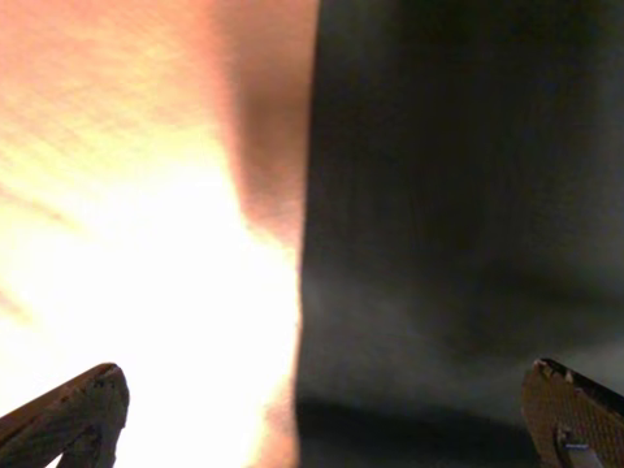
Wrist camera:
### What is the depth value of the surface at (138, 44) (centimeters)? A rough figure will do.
17

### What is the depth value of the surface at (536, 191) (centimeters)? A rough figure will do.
18

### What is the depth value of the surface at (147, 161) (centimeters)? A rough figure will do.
18

